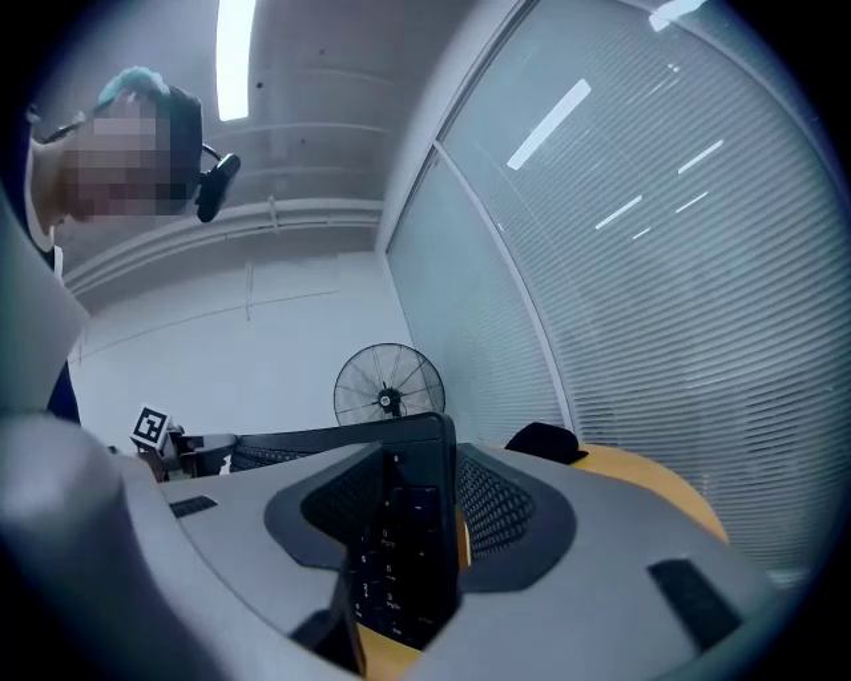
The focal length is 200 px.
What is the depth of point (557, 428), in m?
0.559
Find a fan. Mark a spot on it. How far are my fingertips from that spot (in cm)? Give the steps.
Where the fingertips would meet: pixel (412, 436), depth ~ 10.7 cm
Fan: pixel (388, 382), depth ~ 134.5 cm
Forward = object depth - fingertip depth = 134.5 - 10.7 = 123.8 cm
Right of the fingertips ~ -23.6 cm
Down from the fingertips ~ 22.1 cm
Straight-line distance = sqrt(forward**2 + right**2 + down**2) = sqrt(123.8**2 + (-23.6)**2 + 22.1**2) = 128.0 cm
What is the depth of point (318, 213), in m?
1.494
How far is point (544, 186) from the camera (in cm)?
52.7
